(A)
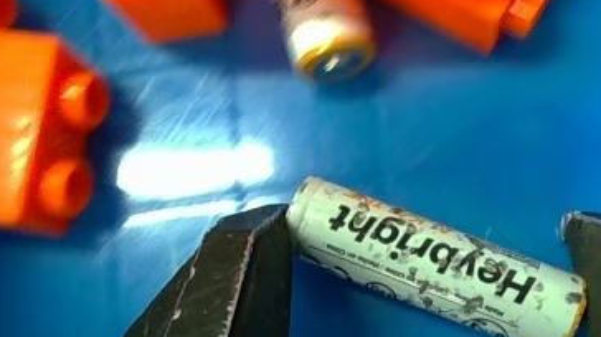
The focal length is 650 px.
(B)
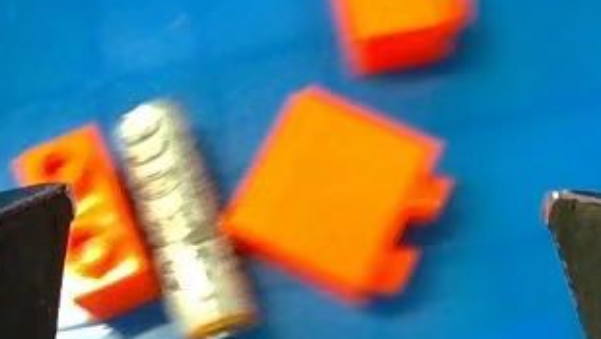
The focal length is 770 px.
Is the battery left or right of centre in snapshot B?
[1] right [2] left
2
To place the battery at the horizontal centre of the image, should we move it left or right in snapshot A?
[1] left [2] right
1
